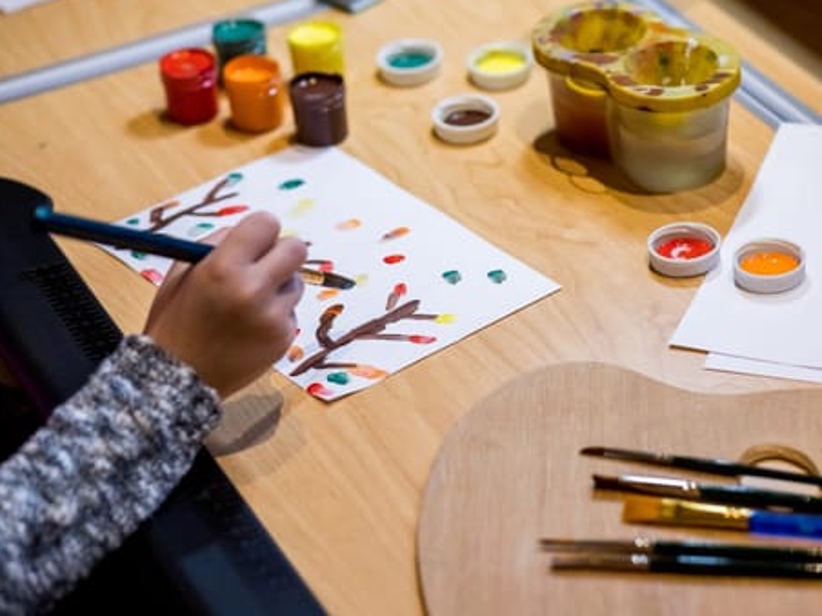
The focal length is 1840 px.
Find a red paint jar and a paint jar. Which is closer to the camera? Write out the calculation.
Red paint jar: at (190, 86), depth ~ 111.9 cm
Paint jar: at (639, 91), depth ~ 100.6 cm
Depths: 100.6 < 111.9
Answer: paint jar
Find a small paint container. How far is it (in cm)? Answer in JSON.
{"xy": [255, 93], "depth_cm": 110.4}
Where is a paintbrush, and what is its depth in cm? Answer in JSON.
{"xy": [155, 242], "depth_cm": 90.2}
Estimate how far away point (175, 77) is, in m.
1.116
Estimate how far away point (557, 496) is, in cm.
84.3
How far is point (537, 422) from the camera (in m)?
0.878
